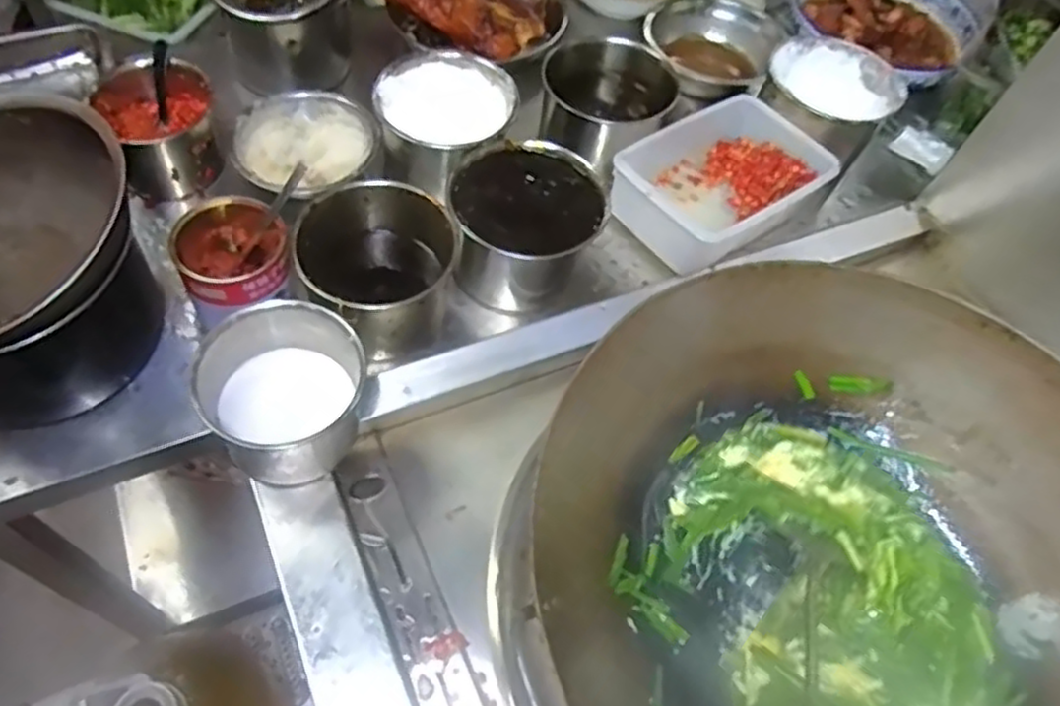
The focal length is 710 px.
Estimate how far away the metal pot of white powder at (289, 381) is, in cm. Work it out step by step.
Endpoints: (278, 299), (278, 487)
Physical size ≈ 16.7 cm
Apparent size = 487 - 299 = 188 px
Depth = focal length × physical size / apparent size = 710 × 16.7 / 188 = 63.1 cm
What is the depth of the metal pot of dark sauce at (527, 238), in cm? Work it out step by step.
Endpoints: (528, 140), (528, 311)
Physical size ≈ 18.5 cm
Apparent size = 311 - 140 = 171 px
Depth = focal length × physical size / apparent size = 710 × 18.5 / 171 = 76.8 cm
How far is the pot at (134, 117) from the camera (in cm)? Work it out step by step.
Endpoints: (133, 62), (199, 198)
Physical size ≈ 18.0 cm
Apparent size = √((199 - 133)² + (198 - 62)²) = 151 px
Depth = focal length × physical size / apparent size = 710 × 18.0 / 151 = 84.6 cm
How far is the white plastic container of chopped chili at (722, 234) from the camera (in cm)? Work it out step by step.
Endpoints: (627, 232), (811, 138)
Physical size ≈ 23.9 cm
Apparent size = √((811 - 627)² + (232 - 138)²) = 207 px
Depth = focal length × physical size / apparent size = 710 × 23.9 / 207 = 82.0 cm
